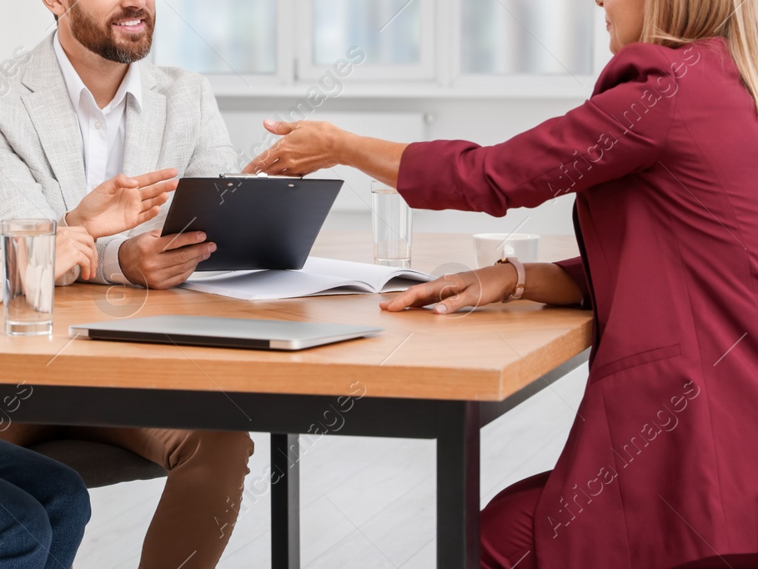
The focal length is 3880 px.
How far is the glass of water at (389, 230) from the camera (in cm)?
571.2
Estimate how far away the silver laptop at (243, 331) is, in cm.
481.4
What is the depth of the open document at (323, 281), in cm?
539.0
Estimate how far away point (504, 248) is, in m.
5.514
